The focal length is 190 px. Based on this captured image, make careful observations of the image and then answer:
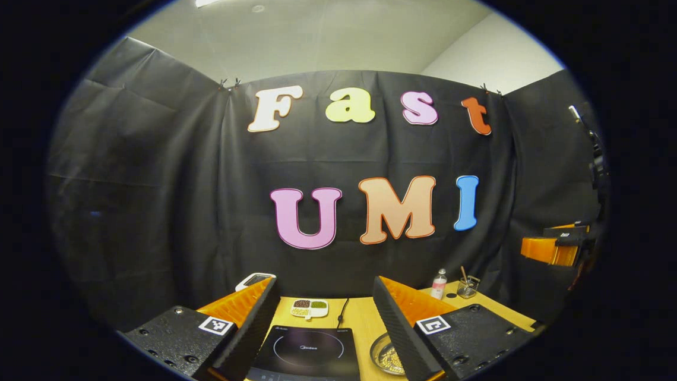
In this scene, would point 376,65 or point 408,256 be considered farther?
point 376,65

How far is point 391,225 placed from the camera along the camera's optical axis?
833 millimetres

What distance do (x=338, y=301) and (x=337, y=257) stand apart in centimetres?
25.8

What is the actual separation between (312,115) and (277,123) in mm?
172

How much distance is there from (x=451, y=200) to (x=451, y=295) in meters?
0.564

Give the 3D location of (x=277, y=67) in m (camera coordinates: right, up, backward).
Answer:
(-0.523, 1.255, -1.296)

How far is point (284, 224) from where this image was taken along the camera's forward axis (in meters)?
0.813

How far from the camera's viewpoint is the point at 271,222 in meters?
0.817

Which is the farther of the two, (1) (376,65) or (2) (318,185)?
(1) (376,65)

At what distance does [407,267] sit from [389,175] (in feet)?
1.713

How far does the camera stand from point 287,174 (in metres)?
0.822

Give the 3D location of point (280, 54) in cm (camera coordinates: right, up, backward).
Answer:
(-51.0, 144.9, -128.5)

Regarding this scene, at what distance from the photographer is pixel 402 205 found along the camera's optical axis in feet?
2.736

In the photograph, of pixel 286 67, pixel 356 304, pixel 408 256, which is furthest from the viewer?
pixel 286 67

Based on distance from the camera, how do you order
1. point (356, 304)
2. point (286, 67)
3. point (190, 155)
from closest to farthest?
point (190, 155)
point (356, 304)
point (286, 67)

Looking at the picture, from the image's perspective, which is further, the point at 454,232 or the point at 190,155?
the point at 454,232

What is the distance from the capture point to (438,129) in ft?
2.771

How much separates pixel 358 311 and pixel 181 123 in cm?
123.9

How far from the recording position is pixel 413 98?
0.839 m

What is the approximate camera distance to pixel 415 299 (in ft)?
0.323

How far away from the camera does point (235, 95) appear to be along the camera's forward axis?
0.834m

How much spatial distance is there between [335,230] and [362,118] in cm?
60.0

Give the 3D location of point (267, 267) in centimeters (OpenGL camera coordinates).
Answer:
(-34.3, -43.0, -81.3)
